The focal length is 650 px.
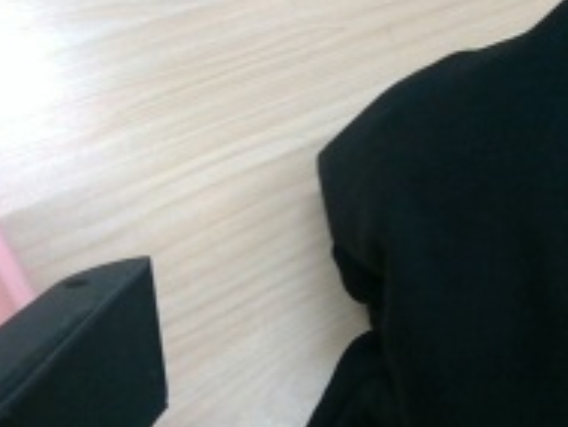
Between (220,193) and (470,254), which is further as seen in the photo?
(220,193)

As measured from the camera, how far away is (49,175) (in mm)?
303

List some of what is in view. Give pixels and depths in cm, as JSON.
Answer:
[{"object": "black garment", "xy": [548, 293], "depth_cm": 14.2}]

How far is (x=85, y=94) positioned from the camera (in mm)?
333

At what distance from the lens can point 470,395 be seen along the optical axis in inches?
5.70

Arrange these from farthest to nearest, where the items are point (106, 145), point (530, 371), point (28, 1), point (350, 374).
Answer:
point (28, 1) → point (106, 145) → point (350, 374) → point (530, 371)

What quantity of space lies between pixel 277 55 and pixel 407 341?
0.750 ft

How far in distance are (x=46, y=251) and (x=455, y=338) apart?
0.609ft

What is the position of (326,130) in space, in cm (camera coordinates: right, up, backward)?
(2.1, 4.0, -31.7)

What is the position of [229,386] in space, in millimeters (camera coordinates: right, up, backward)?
(-19, -62, -240)

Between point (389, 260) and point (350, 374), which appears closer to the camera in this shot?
point (389, 260)

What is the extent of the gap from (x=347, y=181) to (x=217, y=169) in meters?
0.10

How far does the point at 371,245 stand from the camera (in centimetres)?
17.9

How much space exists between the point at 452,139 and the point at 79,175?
0.19 m

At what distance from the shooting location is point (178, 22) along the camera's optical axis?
1.208 ft

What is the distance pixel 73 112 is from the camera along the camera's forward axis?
0.33 metres

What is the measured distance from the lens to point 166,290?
26.5 cm

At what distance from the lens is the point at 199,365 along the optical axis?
245mm
